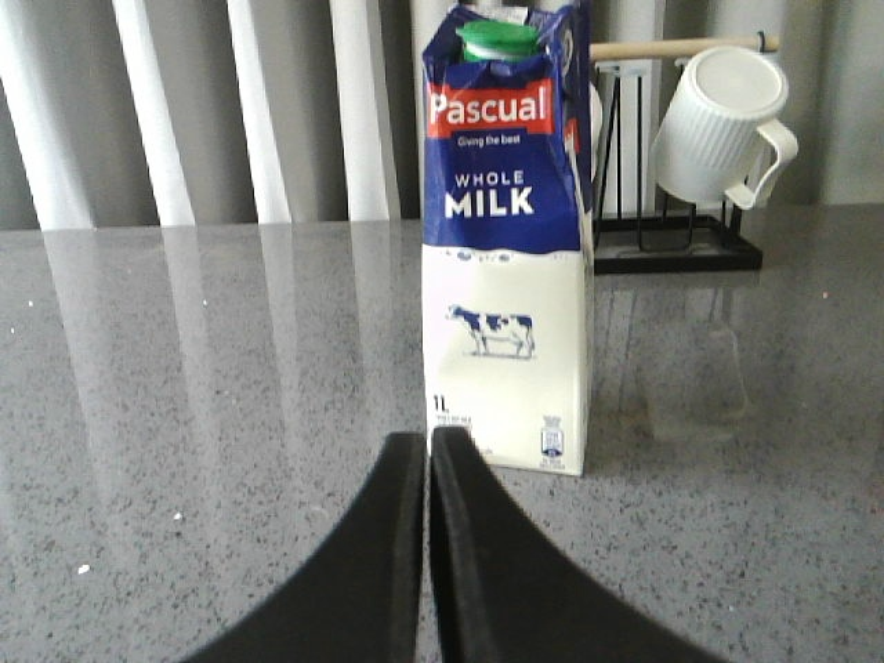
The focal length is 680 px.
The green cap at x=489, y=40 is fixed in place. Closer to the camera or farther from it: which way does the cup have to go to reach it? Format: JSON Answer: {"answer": "closer"}
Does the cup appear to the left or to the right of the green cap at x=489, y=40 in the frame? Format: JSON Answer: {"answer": "right"}
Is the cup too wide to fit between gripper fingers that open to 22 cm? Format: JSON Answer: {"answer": false}
